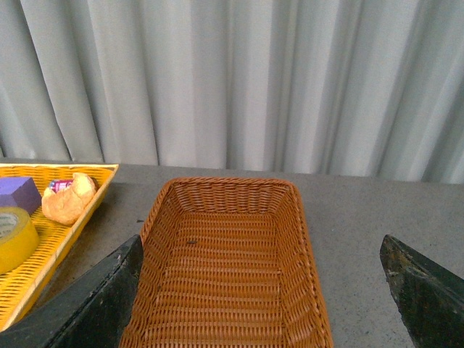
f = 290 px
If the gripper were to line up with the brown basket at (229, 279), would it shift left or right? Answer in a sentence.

In the photo, the brown basket is found to the left of the gripper.

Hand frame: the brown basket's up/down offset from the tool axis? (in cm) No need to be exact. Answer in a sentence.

The TCP, moving up or down in the tool frame to center on the brown basket, needs to go 26 cm down.

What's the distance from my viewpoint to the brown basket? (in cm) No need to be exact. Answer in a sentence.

The distance between the lens and the brown basket is 41 cm.

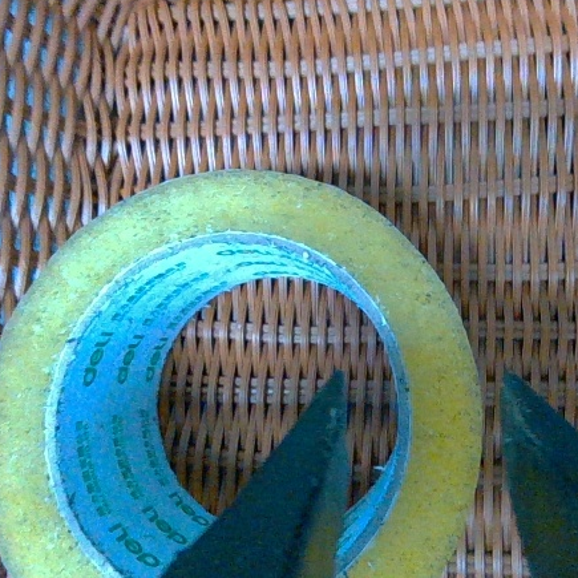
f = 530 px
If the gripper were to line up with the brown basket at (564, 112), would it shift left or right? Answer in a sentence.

In the photo, the brown basket is found to the right of the gripper.

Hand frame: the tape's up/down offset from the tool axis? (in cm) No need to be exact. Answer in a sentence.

The TCP, moving up or down in the tool frame to center on the tape, needs to go 3 cm down.

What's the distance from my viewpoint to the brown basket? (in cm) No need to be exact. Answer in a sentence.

The distance between the lens and the brown basket is 16 cm.

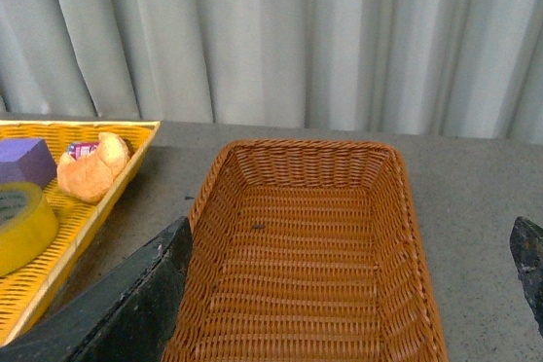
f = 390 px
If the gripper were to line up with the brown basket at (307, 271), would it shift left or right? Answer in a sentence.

In the photo, the brown basket is found to the left of the gripper.

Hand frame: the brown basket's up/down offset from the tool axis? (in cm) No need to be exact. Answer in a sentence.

The TCP, moving up or down in the tool frame to center on the brown basket, needs to go 26 cm down.

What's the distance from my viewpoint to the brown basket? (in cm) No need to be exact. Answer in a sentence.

The distance between the lens and the brown basket is 41 cm.

